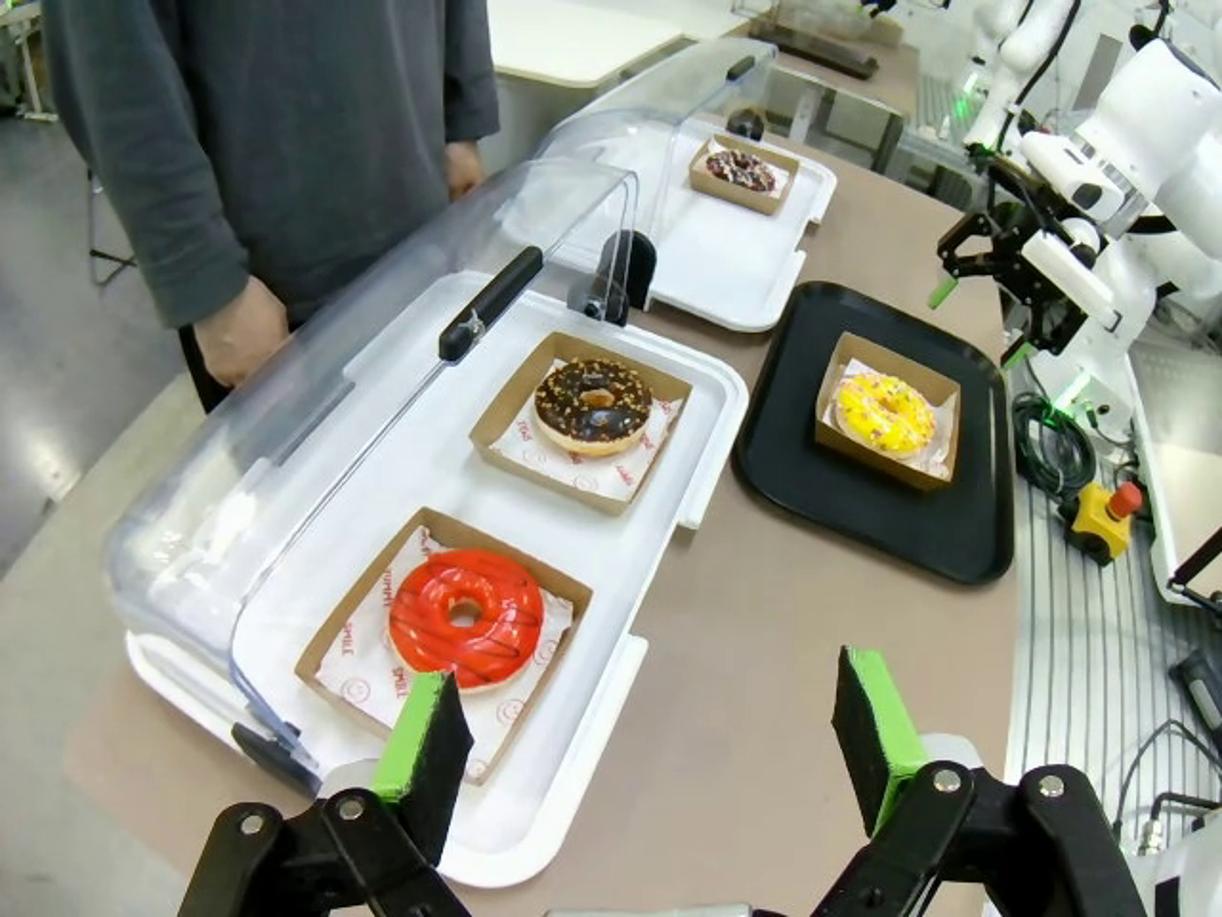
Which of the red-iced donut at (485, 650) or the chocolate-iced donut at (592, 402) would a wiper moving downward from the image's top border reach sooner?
the chocolate-iced donut
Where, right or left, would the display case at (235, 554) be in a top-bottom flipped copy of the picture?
left
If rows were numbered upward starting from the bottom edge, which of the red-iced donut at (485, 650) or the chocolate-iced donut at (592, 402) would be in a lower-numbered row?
the red-iced donut
